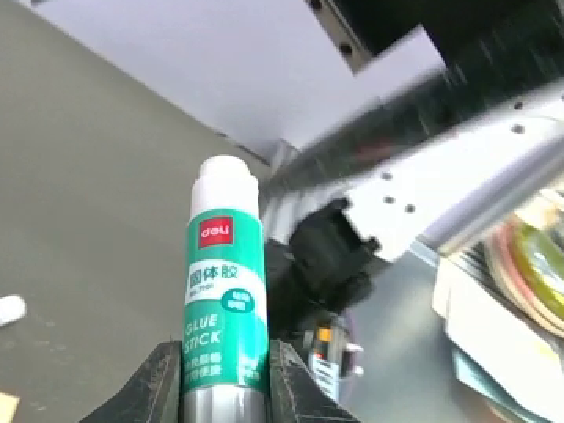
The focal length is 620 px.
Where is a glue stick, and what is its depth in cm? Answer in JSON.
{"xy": [225, 340], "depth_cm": 13.9}
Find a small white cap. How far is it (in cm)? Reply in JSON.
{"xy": [10, 308], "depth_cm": 47.6}
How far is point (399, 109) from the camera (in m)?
0.18
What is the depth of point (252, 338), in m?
0.14
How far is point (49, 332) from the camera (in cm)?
49.8
